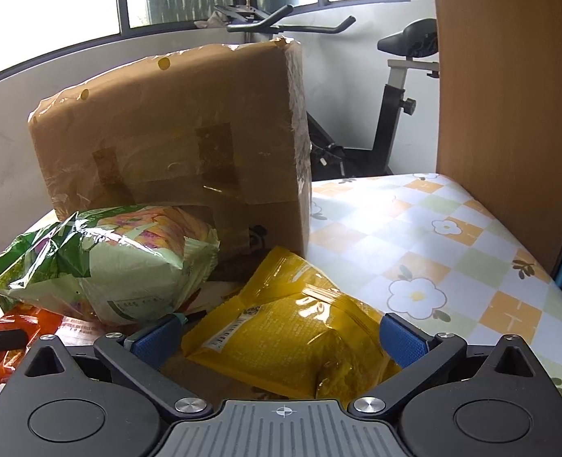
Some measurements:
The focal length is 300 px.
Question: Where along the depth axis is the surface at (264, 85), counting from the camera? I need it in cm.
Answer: 21.0 cm

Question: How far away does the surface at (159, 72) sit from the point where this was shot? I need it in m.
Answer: 0.206 m

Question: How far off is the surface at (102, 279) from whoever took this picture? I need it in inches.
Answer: 5.6 in

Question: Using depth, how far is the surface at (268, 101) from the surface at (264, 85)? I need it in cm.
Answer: 1.3 cm

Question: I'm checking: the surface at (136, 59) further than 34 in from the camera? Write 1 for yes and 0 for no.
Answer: 1

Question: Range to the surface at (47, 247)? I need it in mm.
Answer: 153 mm

